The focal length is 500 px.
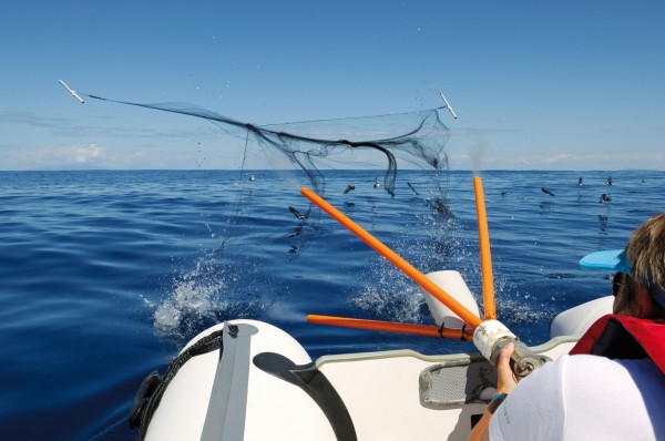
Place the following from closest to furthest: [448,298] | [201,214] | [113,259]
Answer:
[448,298]
[113,259]
[201,214]

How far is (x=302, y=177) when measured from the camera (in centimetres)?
643

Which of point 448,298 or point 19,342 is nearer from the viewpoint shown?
point 448,298

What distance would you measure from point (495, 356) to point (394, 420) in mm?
903

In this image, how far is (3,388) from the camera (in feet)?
17.1

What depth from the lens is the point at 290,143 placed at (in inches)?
235

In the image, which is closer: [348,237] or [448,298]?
[448,298]

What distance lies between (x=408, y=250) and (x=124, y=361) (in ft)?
27.2

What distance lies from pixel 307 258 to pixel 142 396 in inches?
317

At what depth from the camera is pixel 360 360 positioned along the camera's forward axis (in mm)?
3414

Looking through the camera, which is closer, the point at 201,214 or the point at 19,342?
the point at 19,342

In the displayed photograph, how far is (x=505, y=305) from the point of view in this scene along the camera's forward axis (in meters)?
8.21

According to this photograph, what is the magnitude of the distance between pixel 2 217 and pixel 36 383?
1349cm

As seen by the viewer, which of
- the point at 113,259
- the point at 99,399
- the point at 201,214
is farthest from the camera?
the point at 201,214

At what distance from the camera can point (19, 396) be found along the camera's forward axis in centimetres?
506

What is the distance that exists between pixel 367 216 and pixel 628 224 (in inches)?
358

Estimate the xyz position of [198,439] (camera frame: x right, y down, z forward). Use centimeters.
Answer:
(-71, 116, 266)

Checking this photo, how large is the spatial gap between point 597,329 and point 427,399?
176 centimetres

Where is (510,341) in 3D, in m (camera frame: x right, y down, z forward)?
(1.11, 0.75, 3.13)

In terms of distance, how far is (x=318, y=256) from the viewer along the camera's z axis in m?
11.8

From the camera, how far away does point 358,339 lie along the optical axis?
673 centimetres

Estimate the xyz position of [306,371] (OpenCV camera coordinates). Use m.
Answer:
(-0.17, 0.99, 3.30)

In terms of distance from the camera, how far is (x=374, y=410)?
3500 mm
